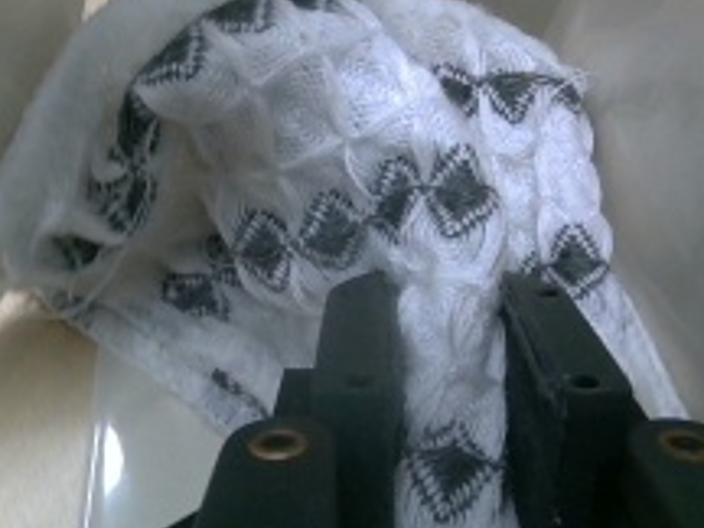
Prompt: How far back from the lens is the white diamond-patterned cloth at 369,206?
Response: Its depth is about 98 millimetres.

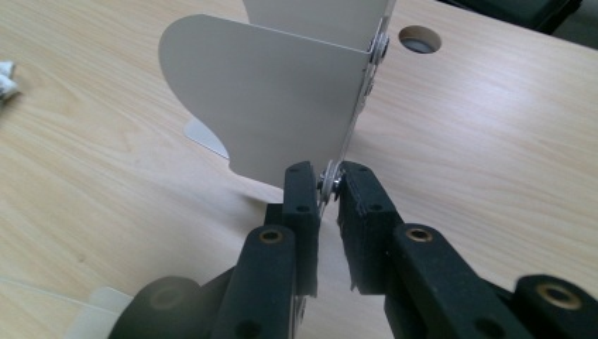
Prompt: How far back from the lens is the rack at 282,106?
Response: Its depth is about 124 millimetres.

